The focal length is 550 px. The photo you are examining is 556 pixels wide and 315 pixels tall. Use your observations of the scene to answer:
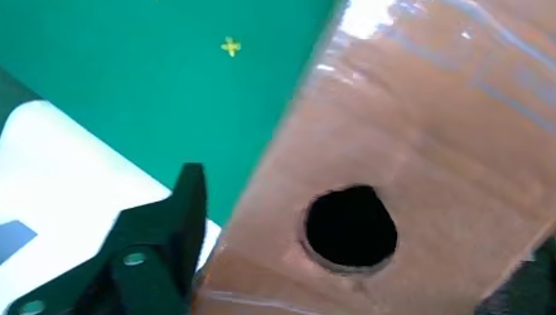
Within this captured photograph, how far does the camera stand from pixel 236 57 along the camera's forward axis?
343mm

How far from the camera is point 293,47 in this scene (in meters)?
0.329

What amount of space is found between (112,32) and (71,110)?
0.250 feet

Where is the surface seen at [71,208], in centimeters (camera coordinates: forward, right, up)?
(44.3, -16.6, -4.1)

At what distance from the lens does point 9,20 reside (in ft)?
1.254

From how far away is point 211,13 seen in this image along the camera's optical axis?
0.334 meters

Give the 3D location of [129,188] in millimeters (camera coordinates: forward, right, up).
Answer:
(417, -112, -23)

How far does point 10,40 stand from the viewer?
39.0cm

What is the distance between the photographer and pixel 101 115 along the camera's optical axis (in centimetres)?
39.5

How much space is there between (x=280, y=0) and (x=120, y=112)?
5.72 inches

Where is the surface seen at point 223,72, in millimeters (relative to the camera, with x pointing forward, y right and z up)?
(350, -34, 54)

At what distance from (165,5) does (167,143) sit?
0.097 m

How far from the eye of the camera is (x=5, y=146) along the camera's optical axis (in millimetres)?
437

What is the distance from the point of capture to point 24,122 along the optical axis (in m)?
0.420

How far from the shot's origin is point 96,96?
0.389 m
